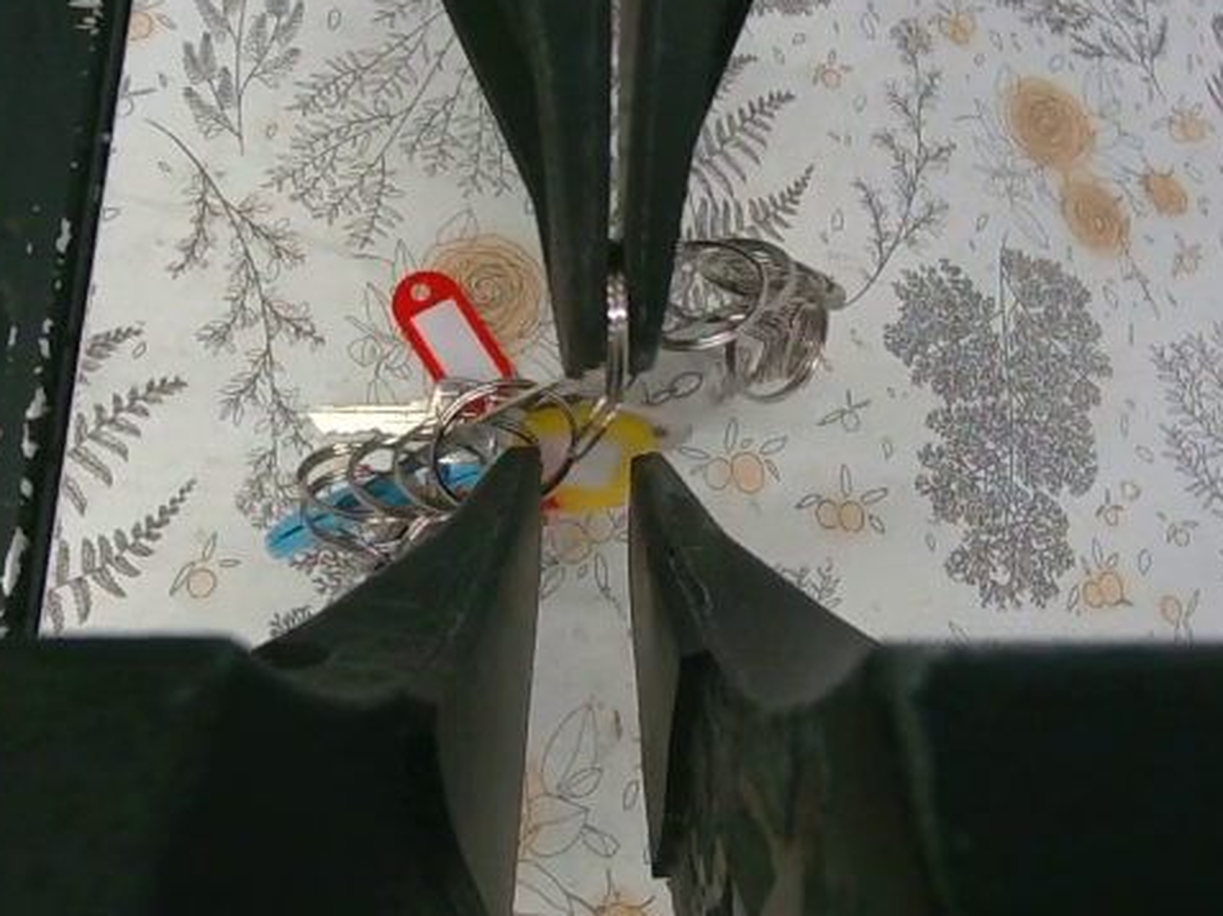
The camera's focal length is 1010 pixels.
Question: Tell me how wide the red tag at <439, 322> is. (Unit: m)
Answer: 0.021

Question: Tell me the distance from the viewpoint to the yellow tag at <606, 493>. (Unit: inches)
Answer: 11.6

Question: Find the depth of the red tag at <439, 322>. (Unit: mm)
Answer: 299

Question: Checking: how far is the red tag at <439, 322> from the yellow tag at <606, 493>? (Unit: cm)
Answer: 7.1

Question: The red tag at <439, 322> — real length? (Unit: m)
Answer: 0.038

